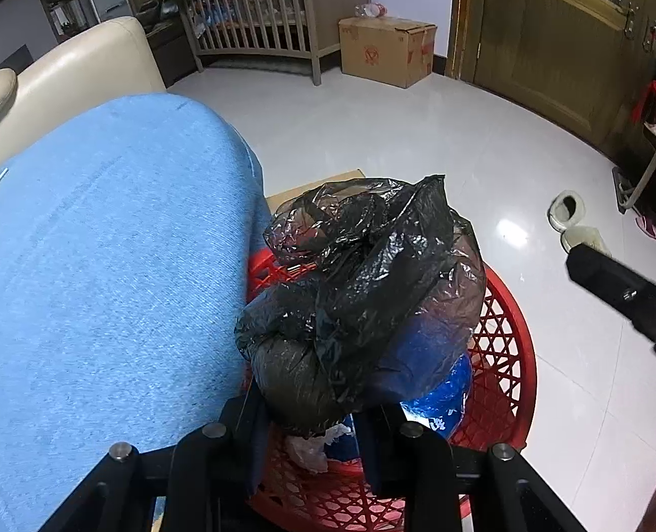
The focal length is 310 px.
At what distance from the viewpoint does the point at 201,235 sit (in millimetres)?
207

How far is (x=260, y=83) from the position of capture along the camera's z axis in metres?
1.709

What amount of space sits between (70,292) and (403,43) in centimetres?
178.2

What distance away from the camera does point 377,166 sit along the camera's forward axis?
3.804ft

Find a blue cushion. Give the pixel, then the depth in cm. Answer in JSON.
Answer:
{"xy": [81, 300], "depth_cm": 18.3}

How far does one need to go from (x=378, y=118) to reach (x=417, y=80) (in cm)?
57.4

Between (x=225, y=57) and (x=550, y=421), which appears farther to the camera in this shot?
(x=225, y=57)

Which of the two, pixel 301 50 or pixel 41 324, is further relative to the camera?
pixel 301 50

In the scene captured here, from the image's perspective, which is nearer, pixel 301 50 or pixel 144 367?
pixel 144 367

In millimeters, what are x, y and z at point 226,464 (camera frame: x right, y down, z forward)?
(-25, 49, 63)

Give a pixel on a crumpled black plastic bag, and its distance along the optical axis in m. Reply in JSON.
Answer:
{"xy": [359, 290], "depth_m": 0.079}

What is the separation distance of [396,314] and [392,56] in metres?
1.830

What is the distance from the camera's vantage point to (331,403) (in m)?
0.084

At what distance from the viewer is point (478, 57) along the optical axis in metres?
1.472

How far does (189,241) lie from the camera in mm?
204

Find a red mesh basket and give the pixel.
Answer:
(506,350)

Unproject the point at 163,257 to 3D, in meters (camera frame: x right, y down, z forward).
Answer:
(-0.116, -0.008, 0.198)

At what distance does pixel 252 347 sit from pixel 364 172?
1.121 metres

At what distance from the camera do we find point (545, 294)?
0.819 metres

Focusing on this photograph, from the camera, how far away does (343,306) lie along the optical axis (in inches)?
3.09
